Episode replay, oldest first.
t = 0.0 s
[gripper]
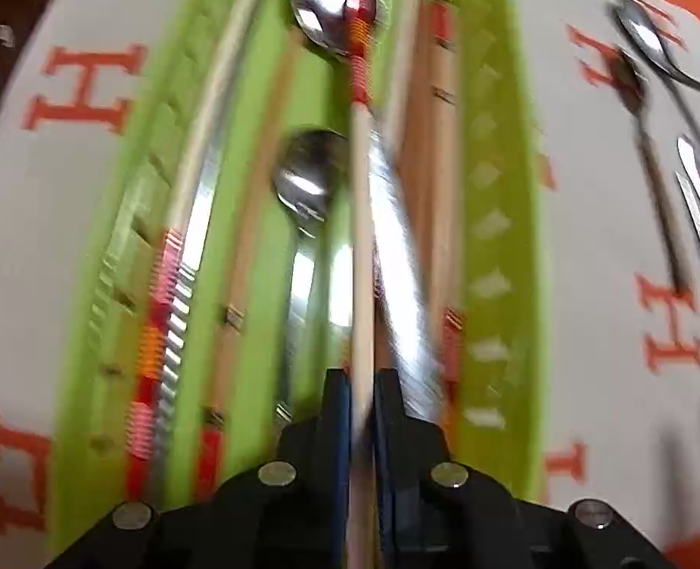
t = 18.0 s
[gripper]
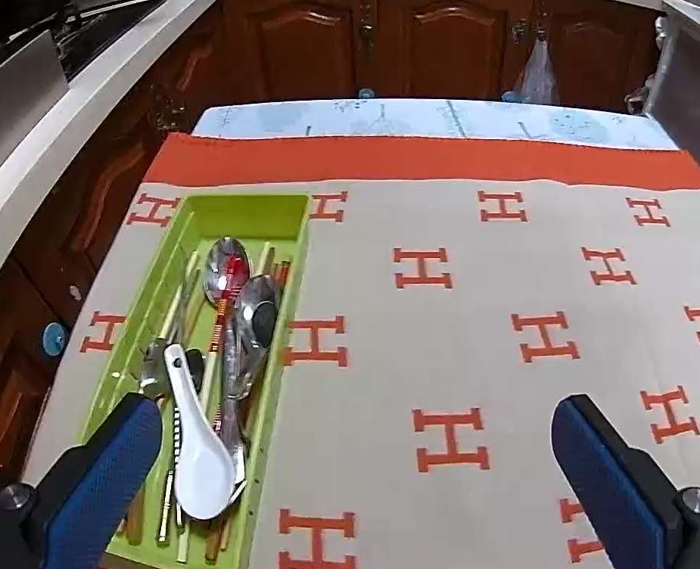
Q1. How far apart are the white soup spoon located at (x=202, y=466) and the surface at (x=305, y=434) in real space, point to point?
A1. about 7.2 centimetres

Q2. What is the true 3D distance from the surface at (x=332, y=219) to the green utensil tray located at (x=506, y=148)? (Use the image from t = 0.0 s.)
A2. about 6.3 centimetres

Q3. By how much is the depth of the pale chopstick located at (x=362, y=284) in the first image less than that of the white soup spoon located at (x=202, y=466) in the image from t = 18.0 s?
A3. 12.1 centimetres

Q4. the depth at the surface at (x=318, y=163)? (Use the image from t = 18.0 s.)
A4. about 48.8 centimetres

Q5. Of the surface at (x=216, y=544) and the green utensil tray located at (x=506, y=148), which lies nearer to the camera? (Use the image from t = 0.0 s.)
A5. the surface at (x=216, y=544)

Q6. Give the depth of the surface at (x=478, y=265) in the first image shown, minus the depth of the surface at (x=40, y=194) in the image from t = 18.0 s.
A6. -23.4 centimetres

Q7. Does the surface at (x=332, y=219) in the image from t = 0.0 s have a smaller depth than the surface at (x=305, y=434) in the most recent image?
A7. yep

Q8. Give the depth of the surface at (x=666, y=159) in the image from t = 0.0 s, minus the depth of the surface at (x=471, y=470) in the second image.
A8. -6.2 centimetres

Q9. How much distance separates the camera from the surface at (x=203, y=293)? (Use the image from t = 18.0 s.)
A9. about 37.1 centimetres

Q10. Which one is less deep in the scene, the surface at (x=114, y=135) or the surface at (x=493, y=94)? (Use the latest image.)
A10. the surface at (x=114, y=135)

